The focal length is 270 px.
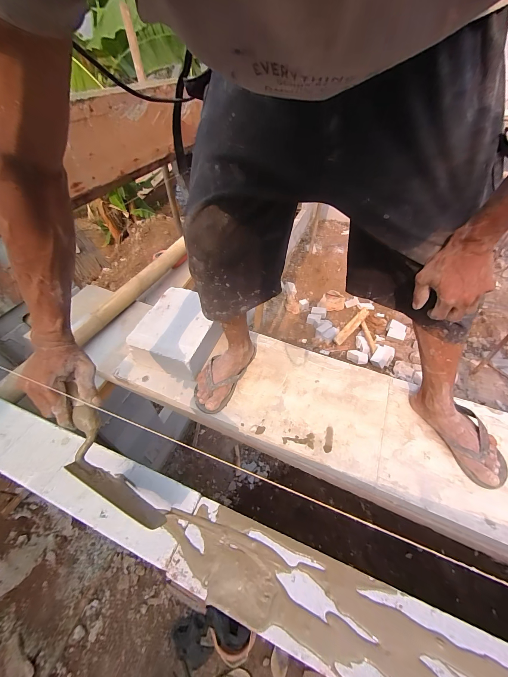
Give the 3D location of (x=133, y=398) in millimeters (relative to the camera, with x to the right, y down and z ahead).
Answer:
(-822, 409, 1845)

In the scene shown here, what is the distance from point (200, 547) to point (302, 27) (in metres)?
0.512

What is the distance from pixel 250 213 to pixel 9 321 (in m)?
1.078

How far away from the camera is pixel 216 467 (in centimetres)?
225.2

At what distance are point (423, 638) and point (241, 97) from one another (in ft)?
2.206

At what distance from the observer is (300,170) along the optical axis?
38.3cm

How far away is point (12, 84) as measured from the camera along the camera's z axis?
0.655 feet

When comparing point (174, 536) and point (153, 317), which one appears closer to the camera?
point (174, 536)

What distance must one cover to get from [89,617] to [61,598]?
204 millimetres

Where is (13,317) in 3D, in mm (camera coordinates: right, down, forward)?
(-898, -80, 1009)

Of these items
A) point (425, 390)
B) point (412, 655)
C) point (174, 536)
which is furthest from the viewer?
point (425, 390)

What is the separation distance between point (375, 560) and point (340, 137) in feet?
7.049

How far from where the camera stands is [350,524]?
178.0 centimetres

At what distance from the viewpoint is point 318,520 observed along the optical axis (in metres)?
1.863

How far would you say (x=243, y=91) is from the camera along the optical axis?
1.129 ft

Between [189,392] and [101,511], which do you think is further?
[189,392]

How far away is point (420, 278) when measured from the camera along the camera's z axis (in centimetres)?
42.6

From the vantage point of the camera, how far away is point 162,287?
3.644 ft

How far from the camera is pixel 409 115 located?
0.347 meters

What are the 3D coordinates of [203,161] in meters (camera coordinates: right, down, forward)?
(-0.070, -0.243, 0.370)

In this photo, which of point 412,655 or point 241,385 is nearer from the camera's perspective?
point 412,655

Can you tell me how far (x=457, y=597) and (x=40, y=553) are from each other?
98.37 inches

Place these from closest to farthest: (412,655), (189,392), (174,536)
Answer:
1. (412,655)
2. (174,536)
3. (189,392)
